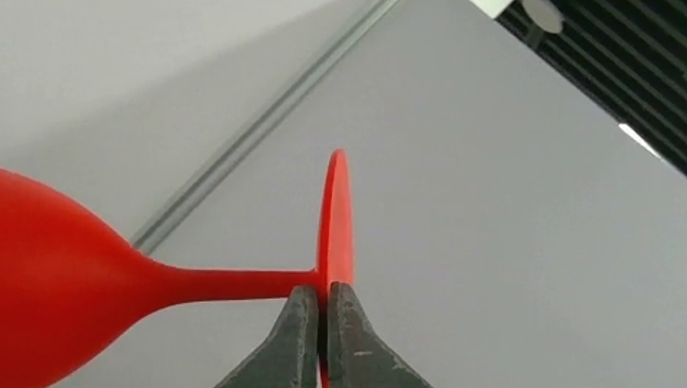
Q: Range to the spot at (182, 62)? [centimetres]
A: Its depth is about 67.2 centimetres.
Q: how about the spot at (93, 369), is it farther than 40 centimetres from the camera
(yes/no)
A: yes
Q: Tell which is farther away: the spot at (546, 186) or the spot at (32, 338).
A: I'd go with the spot at (546, 186).
